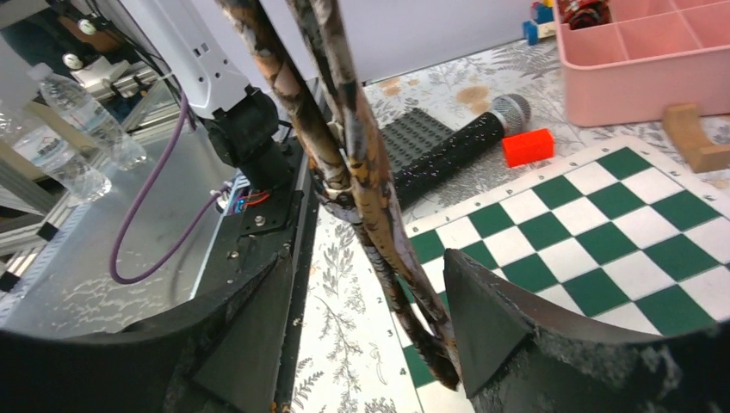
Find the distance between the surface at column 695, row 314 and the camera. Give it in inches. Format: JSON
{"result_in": 10.7}

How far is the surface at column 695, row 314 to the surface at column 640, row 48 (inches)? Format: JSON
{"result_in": 13.2}

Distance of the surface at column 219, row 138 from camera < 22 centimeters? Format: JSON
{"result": false}

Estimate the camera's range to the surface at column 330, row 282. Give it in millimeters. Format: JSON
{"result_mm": 402}

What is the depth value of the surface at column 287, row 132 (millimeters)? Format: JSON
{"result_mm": 620}

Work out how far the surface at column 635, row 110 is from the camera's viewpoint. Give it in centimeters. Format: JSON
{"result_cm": 39.5}

